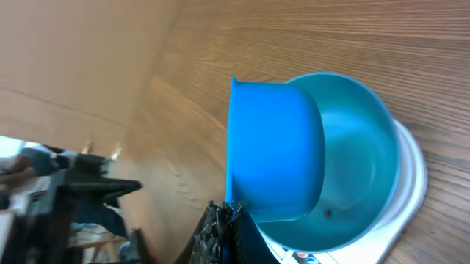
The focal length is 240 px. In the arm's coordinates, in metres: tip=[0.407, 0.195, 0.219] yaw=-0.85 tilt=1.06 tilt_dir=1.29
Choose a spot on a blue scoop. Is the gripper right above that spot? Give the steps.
Blue scoop: at (283, 166)
Where the gripper would land: (362, 225)
Error right in the image ≈ 0.013 m (measured parallel to the ground, though from here the point appears left of the landing spot)
Error up in the image ≈ 0.023 m
Image right, in the arm's axes = (cos(yaw), sin(yaw)) = (cos(-0.85), sin(-0.85)) = (0.660, -0.751)
Image up, in the arm's axes = (-sin(yaw), cos(yaw)) = (0.751, 0.660)
Move = error right * image right + error up * image up = 0.013 * (0.660, -0.751) + 0.023 * (0.751, 0.660) = (0.026, 0.005) m
Target = tip + move = (0.407, 0.195) + (0.026, 0.005) = (0.433, 0.200) m
Distance to move = sqrt(0.026^2 + 0.005^2) = 0.026 m
Lined up (within 0.02 m)? 0.026 >= 0.02, so no
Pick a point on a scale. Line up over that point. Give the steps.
Scale: at (366, 252)
Where the gripper would land: (362, 225)
Error right in the image ≈ -0.016 m
Error up in the image ≈ -0.023 m
Image right, in the arm's axes = (cos(yaw), sin(yaw)) = (cos(-0.85), sin(-0.85)) = (0.660, -0.751)
Image up, in the arm's axes = (-sin(yaw), cos(yaw)) = (0.751, 0.660)
Move = error right * image right + error up * image up = -0.016 * (0.660, -0.751) + (-0.023) * (0.751, 0.660) = (-0.028, -0.003) m
Target = tip + move = (0.407, 0.195) + (-0.028, -0.003) = (0.379, 0.192) m
Distance to move = sqrt((-0.028)^2 + (-0.003)^2) = 0.028 m
Lined up to begin with (within 0.02 m)? 0.028 >= 0.02, so no
